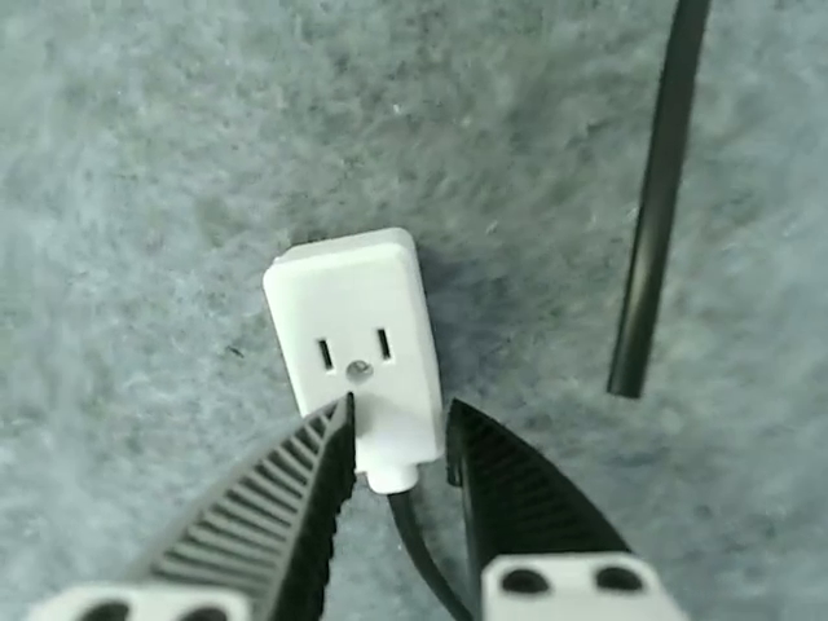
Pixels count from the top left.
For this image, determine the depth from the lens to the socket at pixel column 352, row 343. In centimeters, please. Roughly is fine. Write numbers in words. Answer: eleven centimetres
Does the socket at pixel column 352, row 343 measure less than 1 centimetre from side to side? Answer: no
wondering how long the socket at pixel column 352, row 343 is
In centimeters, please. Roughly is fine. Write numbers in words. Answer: five centimetres
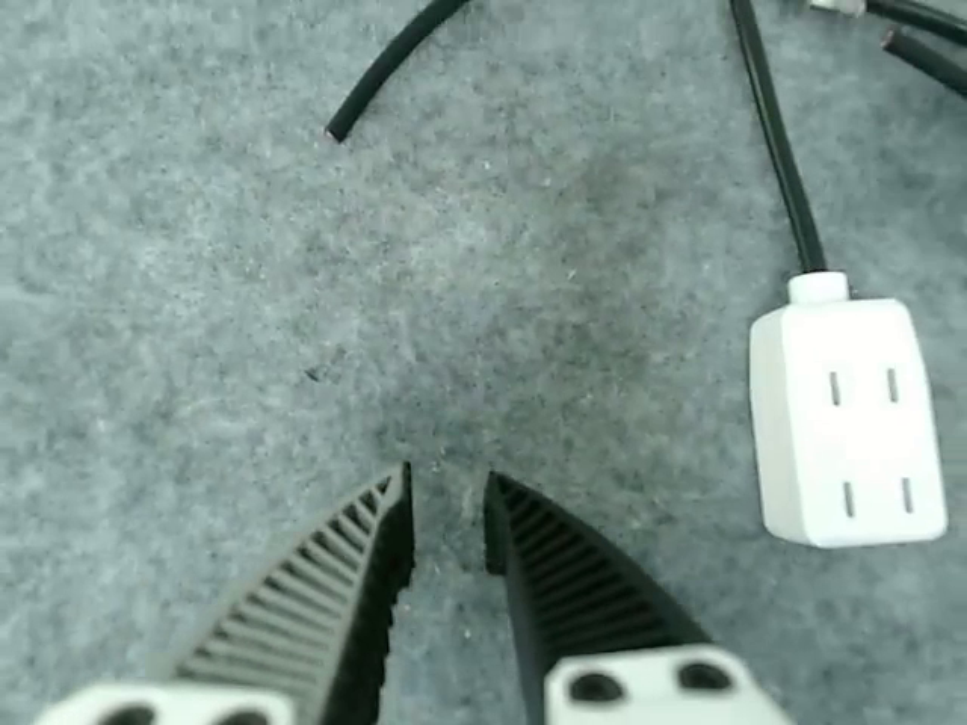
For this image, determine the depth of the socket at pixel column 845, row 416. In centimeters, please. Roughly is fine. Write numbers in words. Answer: twelve centimetres
